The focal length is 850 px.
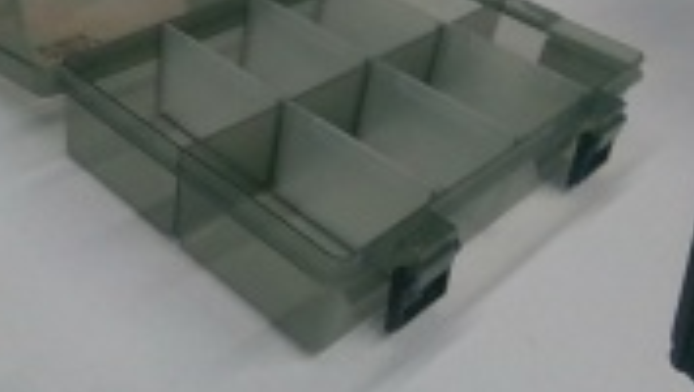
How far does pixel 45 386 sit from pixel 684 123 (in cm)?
31.1

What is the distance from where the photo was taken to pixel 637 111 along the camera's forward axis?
1.372ft

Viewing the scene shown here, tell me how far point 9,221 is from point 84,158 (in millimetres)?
38

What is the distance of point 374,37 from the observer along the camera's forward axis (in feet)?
1.247

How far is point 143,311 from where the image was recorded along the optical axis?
26.2cm

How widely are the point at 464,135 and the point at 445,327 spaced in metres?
0.069

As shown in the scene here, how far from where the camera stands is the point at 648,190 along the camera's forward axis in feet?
1.215

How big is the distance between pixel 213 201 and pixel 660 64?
293 millimetres

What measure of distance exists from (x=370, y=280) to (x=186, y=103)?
115 mm

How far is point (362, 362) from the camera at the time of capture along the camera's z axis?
0.876 feet

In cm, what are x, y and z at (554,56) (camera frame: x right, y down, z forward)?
(8.7, -6.0, 38.5)

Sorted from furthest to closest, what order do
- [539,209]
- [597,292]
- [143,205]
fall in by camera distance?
1. [539,209]
2. [597,292]
3. [143,205]

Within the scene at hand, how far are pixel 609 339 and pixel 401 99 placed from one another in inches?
4.17

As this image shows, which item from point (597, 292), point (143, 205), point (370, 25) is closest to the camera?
point (143, 205)

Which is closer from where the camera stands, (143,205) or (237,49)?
(143,205)

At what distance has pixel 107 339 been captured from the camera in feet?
0.822

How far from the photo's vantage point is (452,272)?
1.006 ft

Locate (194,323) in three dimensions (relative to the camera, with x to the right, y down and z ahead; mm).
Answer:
(-48, 39, 263)

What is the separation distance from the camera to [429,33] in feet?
1.150

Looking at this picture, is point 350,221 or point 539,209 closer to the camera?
point 350,221

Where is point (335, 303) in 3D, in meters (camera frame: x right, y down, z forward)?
(-0.004, 0.030, 0.246)

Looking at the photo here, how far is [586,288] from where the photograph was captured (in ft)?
1.036

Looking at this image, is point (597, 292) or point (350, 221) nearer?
point (350, 221)
